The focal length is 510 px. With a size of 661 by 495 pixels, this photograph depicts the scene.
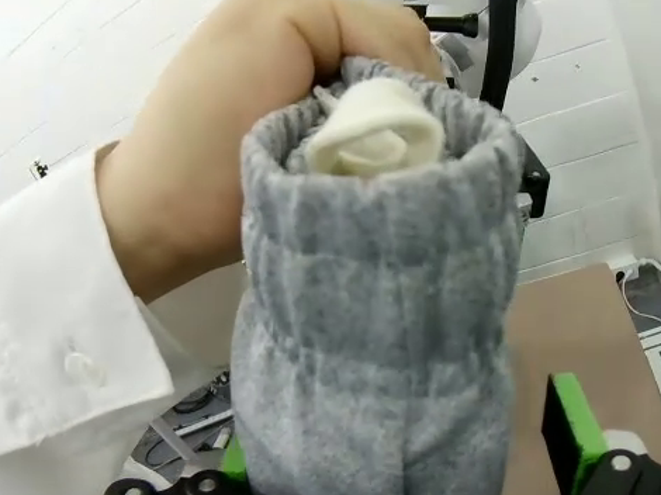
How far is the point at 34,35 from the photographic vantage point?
1.783 metres

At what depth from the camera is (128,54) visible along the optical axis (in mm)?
1766

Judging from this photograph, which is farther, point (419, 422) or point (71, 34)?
point (71, 34)

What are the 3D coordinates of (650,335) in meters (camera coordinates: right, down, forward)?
(0.546, 0.156, 0.746)

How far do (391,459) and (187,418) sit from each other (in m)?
2.612

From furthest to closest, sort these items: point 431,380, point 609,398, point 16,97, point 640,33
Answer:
1. point 16,97
2. point 640,33
3. point 609,398
4. point 431,380

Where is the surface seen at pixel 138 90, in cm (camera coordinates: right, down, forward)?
(-75.8, -60.7, 183.8)

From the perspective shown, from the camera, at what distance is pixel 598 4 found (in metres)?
1.342

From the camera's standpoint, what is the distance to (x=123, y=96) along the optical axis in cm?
186.1

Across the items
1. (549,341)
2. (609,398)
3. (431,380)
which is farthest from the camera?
(549,341)

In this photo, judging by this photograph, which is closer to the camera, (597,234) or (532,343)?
(532,343)

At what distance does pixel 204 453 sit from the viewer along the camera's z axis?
2157mm

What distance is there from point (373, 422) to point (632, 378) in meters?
0.631

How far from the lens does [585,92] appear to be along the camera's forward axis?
4.926 ft

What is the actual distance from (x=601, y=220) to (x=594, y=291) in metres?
1.161

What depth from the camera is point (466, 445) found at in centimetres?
7.9

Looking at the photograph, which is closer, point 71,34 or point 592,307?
point 592,307

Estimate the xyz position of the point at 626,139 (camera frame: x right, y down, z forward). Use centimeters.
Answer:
(102.9, -37.0, 153.9)

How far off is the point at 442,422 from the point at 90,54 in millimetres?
2131

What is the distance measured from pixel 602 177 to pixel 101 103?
1.966m

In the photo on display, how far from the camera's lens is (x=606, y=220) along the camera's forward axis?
67.28 inches

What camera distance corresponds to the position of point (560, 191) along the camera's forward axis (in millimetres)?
1709
